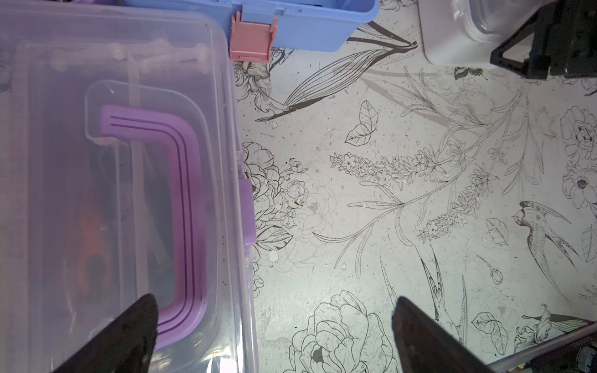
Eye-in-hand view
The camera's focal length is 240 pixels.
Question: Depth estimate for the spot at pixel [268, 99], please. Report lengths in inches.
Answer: From the lens, the spot at pixel [268, 99] is about 11.3 in away.

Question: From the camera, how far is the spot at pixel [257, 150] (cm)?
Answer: The spot at pixel [257, 150] appears at a camera distance of 27.8 cm.

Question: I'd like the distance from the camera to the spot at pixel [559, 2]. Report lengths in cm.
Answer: The spot at pixel [559, 2] has a depth from the camera of 25.0 cm.

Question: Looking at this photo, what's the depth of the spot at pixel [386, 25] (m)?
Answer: The spot at pixel [386, 25] lies at roughly 0.353 m from the camera.

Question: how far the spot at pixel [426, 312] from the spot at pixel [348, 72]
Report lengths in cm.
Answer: The distance from the spot at pixel [426, 312] to the spot at pixel [348, 72] is 31.1 cm.

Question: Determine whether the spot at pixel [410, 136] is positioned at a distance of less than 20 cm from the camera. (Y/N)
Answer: N

